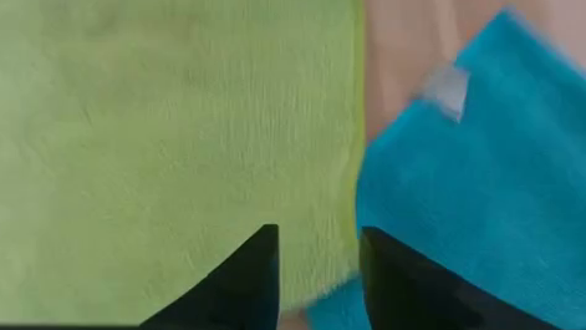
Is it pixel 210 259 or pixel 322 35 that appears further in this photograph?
pixel 322 35

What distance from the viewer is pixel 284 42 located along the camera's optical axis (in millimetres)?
210

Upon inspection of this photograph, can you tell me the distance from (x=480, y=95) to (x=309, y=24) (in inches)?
3.69

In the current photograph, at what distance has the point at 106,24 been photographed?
8.04 inches

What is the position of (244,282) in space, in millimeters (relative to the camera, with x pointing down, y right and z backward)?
(21, -9, -72)

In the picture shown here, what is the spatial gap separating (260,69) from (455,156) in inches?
4.12

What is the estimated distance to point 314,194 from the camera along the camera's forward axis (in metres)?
0.190

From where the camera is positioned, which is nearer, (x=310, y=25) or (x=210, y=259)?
(x=210, y=259)

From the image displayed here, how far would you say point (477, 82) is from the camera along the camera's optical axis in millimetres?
205

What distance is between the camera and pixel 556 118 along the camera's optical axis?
0.199 m

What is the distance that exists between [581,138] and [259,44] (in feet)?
0.537

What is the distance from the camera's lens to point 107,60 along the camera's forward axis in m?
0.199

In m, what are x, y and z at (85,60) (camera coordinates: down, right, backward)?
(-0.052, -0.104, -0.198)

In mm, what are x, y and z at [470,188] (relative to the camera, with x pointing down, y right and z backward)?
(11, 83, -190)

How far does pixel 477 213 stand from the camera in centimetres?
18.8

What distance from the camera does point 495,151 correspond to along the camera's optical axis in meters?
0.195

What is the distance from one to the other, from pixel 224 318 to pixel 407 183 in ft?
0.478

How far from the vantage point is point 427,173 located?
19.1cm

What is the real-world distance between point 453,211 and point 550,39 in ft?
0.377

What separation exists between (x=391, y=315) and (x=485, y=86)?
0.161 metres
